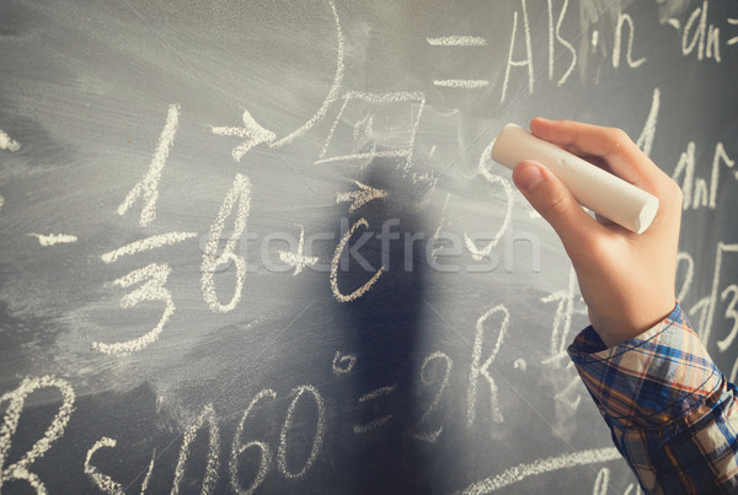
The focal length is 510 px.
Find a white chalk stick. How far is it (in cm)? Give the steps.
Position in the image: (579, 178)
Endpoints: (498, 134), (652, 218)
Span in pixels = sqrt((652 - 498)^2 + (218 - 134)^2) = 175 px
Real span ≈ 9.0 cm
Distance from the camera = focal length * real span / span in pixels = 510 * 9.0 / 175 = 26.2 cm
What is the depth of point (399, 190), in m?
0.348
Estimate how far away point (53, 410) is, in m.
0.266
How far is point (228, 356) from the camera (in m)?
0.307
